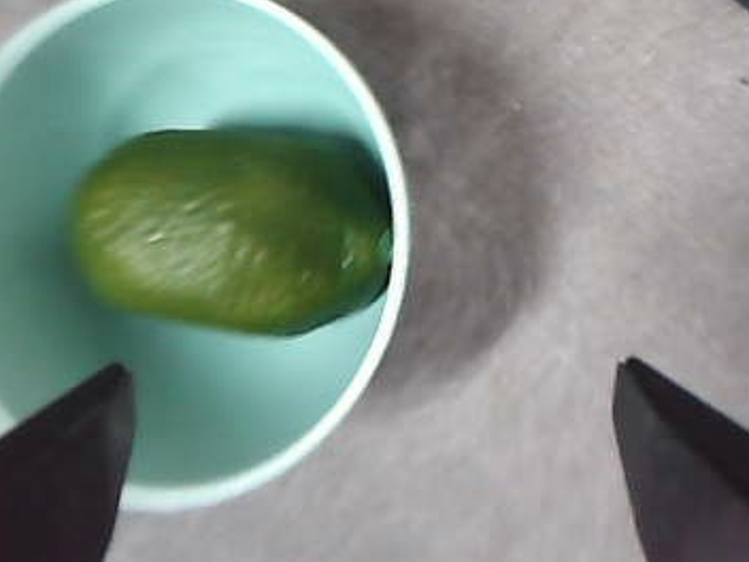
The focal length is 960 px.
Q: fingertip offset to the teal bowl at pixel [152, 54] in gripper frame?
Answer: Left 2.2 in, then up 0.3 in, then forward 5.4 in.
